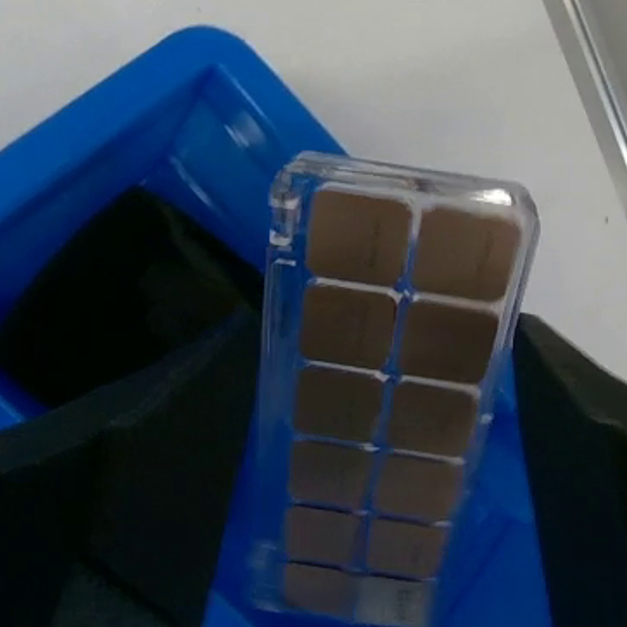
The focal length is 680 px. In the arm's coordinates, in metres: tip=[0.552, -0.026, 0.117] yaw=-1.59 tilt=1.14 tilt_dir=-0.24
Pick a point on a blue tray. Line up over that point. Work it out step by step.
Blue tray: at (196, 125)
Going straight down, the gripper lands at: (382, 329)
Offset right in the picture: about -0.038 m
Offset up in the picture: about 0.055 m
Picture right, in the arm's axes = (cos(yaw), sin(yaw)) = (cos(-1.59), sin(-1.59)) = (-0.019, -1.000)
Picture up, in the arm's axes = (-sin(yaw), cos(yaw)) = (1.000, -0.019)
Move = offset right * picture right + offset up * picture up = -0.038 * (-0.019, -1.000) + 0.055 * (1.000, -0.019) = (0.056, 0.037) m
New position = tip + move = (0.552, -0.026) + (0.056, 0.037) = (0.608, 0.011) m
Length of the move = sqrt(0.056^2 + 0.037^2) = 0.067 m
Lined up before moving (within 0.02 m)? 0.067 >= 0.02, so no
